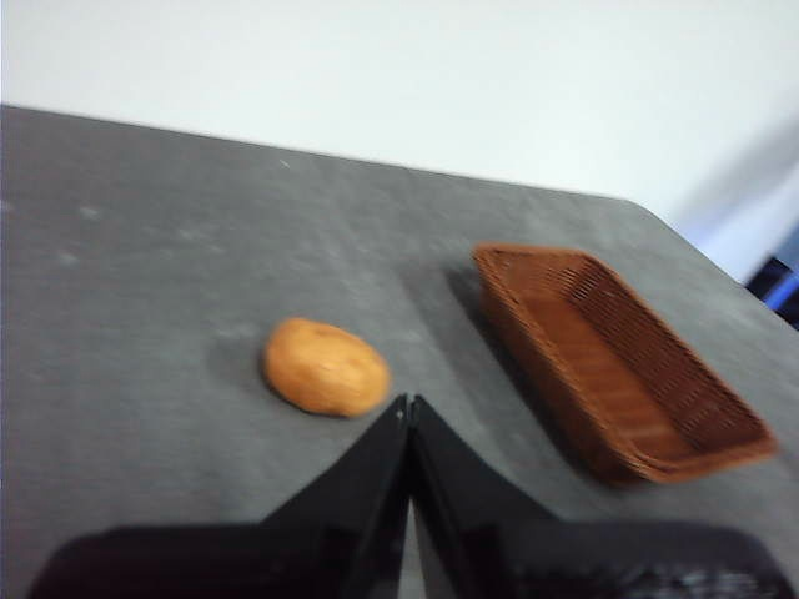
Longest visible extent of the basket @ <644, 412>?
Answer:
roughly 0.289 meters
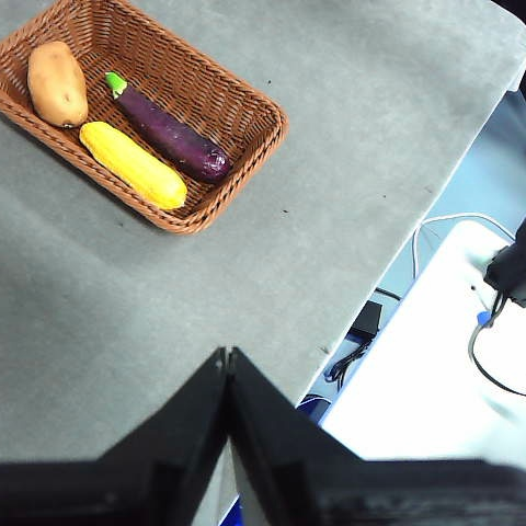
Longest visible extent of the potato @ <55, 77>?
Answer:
roughly 0.091 meters
